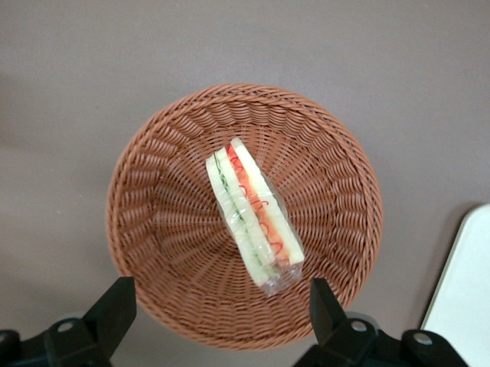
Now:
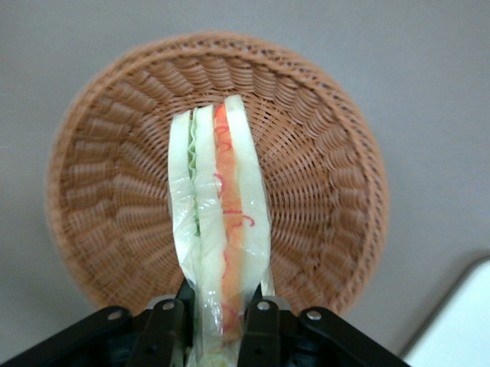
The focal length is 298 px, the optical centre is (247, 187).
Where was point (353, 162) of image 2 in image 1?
[342, 157]
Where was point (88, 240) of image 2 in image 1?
[147, 269]
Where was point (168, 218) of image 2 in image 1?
[204, 238]
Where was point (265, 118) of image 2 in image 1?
[265, 139]
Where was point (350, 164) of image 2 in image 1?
[340, 159]
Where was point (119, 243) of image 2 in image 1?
[169, 268]
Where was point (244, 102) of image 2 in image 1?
[246, 132]
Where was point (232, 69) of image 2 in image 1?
[232, 109]
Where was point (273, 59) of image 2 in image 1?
[263, 95]
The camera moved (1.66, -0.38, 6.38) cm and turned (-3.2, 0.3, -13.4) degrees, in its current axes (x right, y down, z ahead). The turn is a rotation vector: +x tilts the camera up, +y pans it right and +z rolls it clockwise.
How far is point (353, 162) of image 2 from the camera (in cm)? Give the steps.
In image 1: (342, 157)
Lens distortion: small
With the camera's turn undone = (342, 157) rotated by (3.2, -0.3, 13.4) degrees = (347, 163)
Parallax in x = 347 - 353 = -6 px, too small to triangulate
Depth by eye ≈ 24.6 cm
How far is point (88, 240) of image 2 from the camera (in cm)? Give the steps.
In image 1: (147, 269)
Lens distortion: small
With the camera's turn undone = (147, 269) rotated by (3.2, -0.3, 13.4) degrees = (132, 226)
Parallax in x = 132 - 88 = 44 px
Pixels from centre = 132 - 247 = -115 px
Depth = (focal length * move right - pixels from centre * move ahead) / parallax = (298 * 1.66 - (-115) * 6.38) / 44 = (494.68 - (-733.7)) / 44 = 1228.38 / 44 = 27.9 cm
